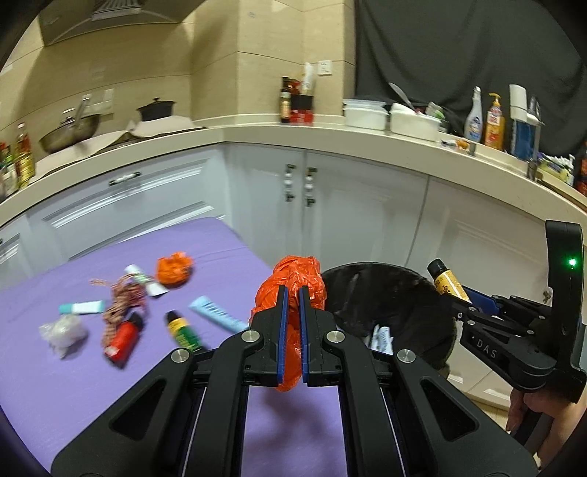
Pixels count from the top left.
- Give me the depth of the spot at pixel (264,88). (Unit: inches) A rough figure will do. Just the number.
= 37
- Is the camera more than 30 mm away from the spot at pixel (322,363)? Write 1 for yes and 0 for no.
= 1
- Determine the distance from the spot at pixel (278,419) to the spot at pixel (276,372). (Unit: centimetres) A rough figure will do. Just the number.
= 13
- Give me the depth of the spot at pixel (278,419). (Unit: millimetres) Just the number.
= 140
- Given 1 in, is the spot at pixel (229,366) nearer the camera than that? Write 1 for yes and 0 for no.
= 0
